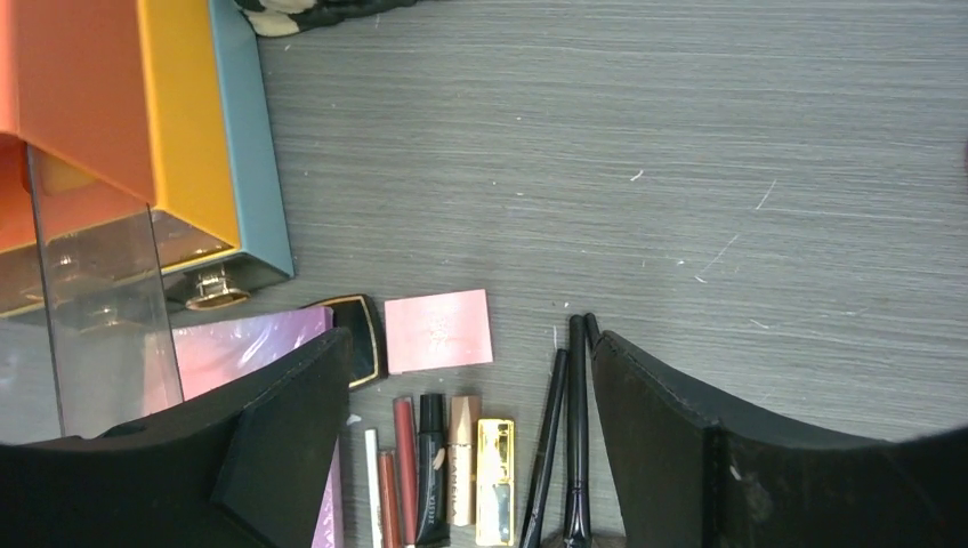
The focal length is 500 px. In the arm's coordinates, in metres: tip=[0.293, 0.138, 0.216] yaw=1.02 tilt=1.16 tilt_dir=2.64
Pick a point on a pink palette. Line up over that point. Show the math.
Pink palette: pixel (438, 324)
Going straight down, the gripper lands at: (506, 386)
Offset right in the image ≈ -0.046 m
Offset up in the image ≈ 0.042 m
Image right, in the arm's axes = (cos(yaw), sin(yaw)) = (cos(1.02), sin(1.02)) = (0.523, 0.852)
Image up, in the arm's axes = (-sin(yaw), cos(yaw)) = (-0.852, 0.523)
Move = offset right × image right + offset up × image up = -0.046 × (0.523, 0.852) + 0.042 × (-0.852, 0.523) = (-0.060, -0.017) m
Goal = tip + move = (0.293, 0.138) + (-0.060, -0.017) = (0.233, 0.121) m
Distance to move = √((-0.060)² + (-0.017)²) = 0.062 m
Already lined up (within 0.02 m)? 0.062 ≥ 0.02, so no
